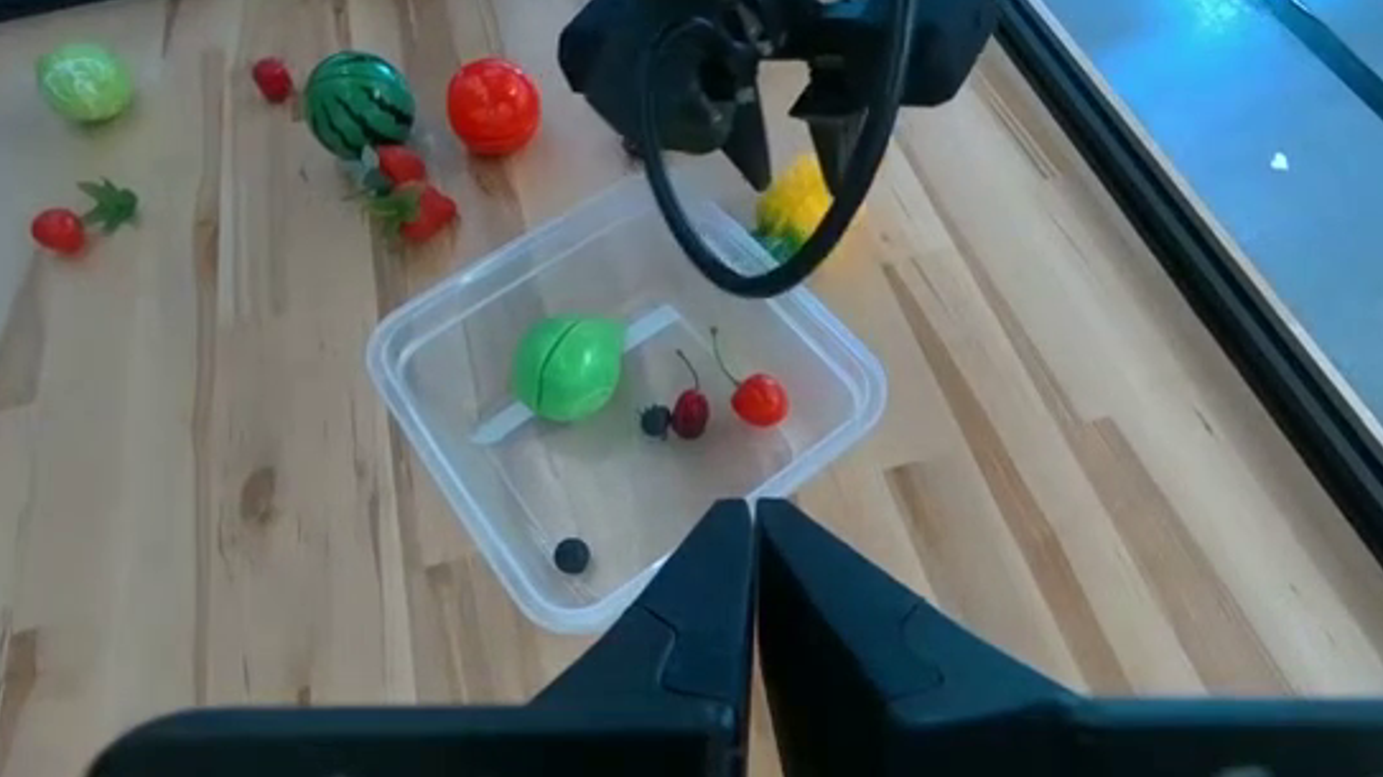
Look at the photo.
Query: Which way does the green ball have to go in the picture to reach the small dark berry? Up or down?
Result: down
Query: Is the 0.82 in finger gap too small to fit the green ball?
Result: Yep
